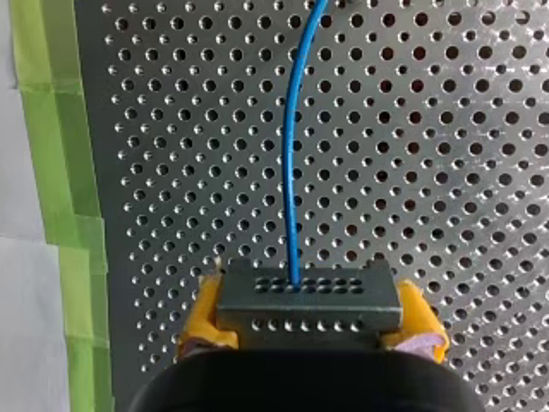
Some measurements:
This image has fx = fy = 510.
Query: Ranking the surface at (2, 363) and the surface at (95, 115) by distance from the camera, which comes out farther?
A) the surface at (95, 115)
B) the surface at (2, 363)
Result: B
Query: Please compute the straight-line distance between the surface at (110, 227) and the surface at (126, 55).
A) 8.6 centimeters
B) 12.9 centimeters
Result: B
Query: Check which of the surface at (110, 227) and the surface at (235, 31) is farther from the camera.
A) the surface at (235, 31)
B) the surface at (110, 227)
Result: B
Query: i need the depth for the surface at (126, 55)
A) 79.6 centimeters
B) 37.3 centimeters
Result: B
Query: Is the camera more than 23 centimeters away from the surface at (98, 218)?
A) No
B) Yes
Result: B
Query: What's the as-the-crow-flies distance from the surface at (235, 31) to the surface at (522, 311)?
A) 134.0 centimeters
B) 12.6 centimeters
C) 60.9 centimeters
D) 27.7 centimeters
Result: D
Query: Quick sanity check: the surface at (522, 311) more than 30 centimeters out from the camera?
A) No
B) Yes
Result: B
Query: Give me the direct distance from the surface at (95, 115) to the surface at (2, 363).
A) 43.7 centimeters
B) 25.4 centimeters
Result: B
